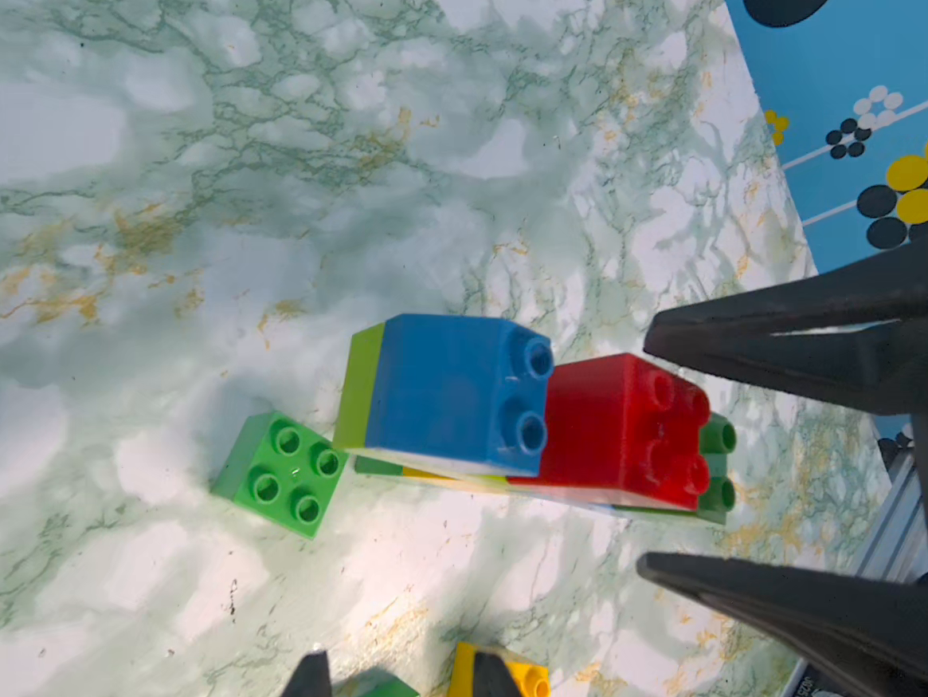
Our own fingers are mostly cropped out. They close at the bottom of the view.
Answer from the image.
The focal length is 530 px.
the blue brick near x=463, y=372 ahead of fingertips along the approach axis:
46 millimetres
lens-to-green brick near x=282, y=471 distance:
182 millimetres
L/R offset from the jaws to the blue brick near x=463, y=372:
right: 17 millimetres
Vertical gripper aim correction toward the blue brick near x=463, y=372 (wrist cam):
up
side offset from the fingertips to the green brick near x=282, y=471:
left: 36 millimetres
